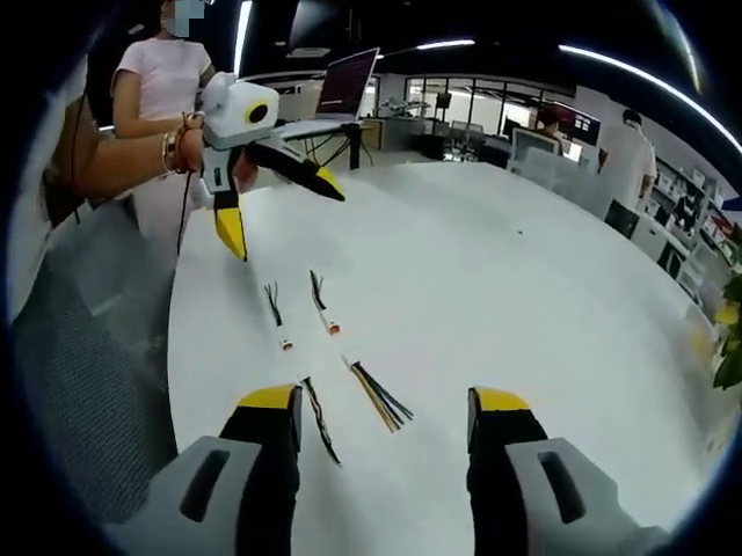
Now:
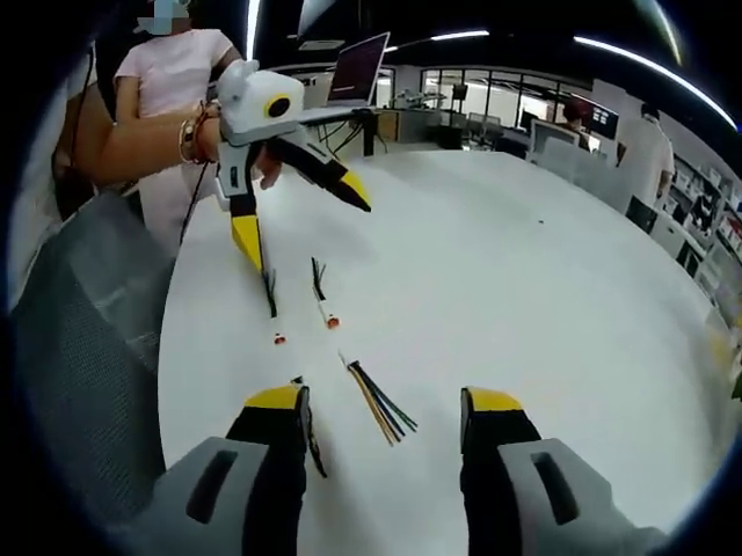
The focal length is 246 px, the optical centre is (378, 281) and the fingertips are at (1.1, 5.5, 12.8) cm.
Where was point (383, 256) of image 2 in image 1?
[373, 265]
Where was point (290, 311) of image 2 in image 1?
[294, 319]
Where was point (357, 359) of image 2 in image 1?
[358, 360]
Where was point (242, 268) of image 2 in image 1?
[245, 281]
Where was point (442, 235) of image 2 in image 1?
[427, 247]
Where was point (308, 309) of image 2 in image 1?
[311, 318]
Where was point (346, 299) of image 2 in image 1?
[344, 307]
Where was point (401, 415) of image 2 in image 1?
[400, 407]
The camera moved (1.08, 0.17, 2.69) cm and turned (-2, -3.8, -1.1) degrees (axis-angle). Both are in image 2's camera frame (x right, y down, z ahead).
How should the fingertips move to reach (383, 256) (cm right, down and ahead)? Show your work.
Match in image 1: (373, 265)
Lens distortion: small
With the camera's turn undone = (373, 265) rotated by (2, 3.8, 1.1) degrees = (390, 256)
Shift in x = 390 - 383 = 7 px, too small to triangulate
Estimated depth ≈ 28.2 cm
Right of the camera = (x - centre x) × depth / focal length = (383 - 378) × 28.2 / 246 = 0.6 cm
Down from the camera = (y - centre y) × depth / focal length = (256 - 281) × 28.2 / 246 = -2.9 cm
Offset = (right, down, depth) - fingertips = (0.6, -2.9, 28.2) - (1.1, 5.5, 12.8) = (-0.5, -8.4, 15.4) cm
Is that point where the fingertips would close? no
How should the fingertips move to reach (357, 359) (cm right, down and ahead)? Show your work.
Match in image 1: (358, 360)
Lens distortion: small
With the camera's turn undone = (358, 360) rotated by (2, 3.8, 1.1) degrees = (373, 350)
Shift in x = 373 - 357 = 16 px
Pixels from centre = 373 - 378 = -5 px
Depth = (focal length × move right - pixels from centre × move ahead) / shift = (246 × 1.08 - (-5) × 2.69) / 16 = (265.68 - (-13.45)) / 16 = 279.13 / 16 = 17.4 cm
Right of the camera ≈ -1.6 cm
Down from the camera ≈ 5.7 cm
Offset = (right, down, depth) - fingertips = (-1.6, 5.7, 17.4) - (1.1, 5.5, 12.8) = (-2.7, 0.2, 4.6) cm
Is that point where the fingertips would close? no
